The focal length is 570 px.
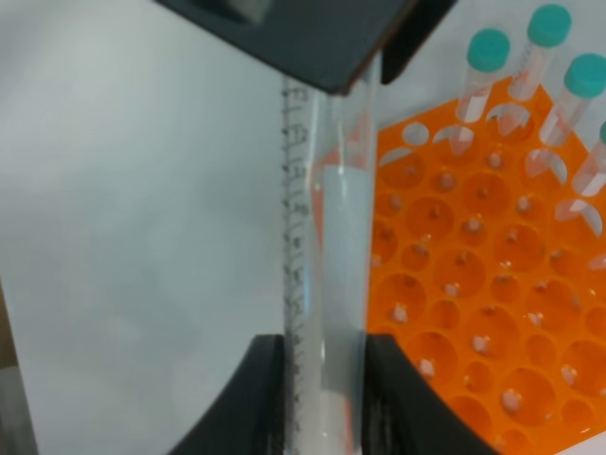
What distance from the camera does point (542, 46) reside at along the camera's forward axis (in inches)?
11.06

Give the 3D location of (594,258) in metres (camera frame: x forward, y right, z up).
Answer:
(0.308, 0.157, -0.015)

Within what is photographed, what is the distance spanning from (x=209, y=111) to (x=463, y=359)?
23.2cm

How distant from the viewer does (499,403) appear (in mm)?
300

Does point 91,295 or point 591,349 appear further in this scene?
point 91,295

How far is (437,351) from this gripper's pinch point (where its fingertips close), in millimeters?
207

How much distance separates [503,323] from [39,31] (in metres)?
0.378

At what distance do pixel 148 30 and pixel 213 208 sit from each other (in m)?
0.148

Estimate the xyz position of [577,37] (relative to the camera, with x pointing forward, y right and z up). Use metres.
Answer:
(0.365, 0.175, 0.123)

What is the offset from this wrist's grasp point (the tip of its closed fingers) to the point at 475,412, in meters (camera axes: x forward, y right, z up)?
(0.182, 0.087, -0.065)

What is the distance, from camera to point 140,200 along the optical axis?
1.246 feet

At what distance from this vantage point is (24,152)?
394 mm

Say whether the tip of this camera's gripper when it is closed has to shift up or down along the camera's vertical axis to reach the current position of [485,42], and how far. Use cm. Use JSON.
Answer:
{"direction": "up", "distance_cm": 12.2}

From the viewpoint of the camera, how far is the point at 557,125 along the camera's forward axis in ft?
1.015

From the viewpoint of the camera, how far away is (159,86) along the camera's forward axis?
0.405m

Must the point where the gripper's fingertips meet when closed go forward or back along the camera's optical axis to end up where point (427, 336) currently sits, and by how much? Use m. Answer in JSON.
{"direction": "forward", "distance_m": 0.194}

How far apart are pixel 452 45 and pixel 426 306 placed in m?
0.180

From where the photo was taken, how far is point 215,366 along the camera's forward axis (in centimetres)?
34.9

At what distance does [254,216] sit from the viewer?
0.376 metres

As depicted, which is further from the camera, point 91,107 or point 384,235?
point 91,107

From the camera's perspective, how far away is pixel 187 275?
366 mm

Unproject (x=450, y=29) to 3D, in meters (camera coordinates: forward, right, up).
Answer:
(0.386, 0.100, 0.135)

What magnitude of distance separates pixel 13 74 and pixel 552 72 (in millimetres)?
366

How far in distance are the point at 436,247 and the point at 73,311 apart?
8.87 inches

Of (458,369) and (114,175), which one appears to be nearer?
(458,369)
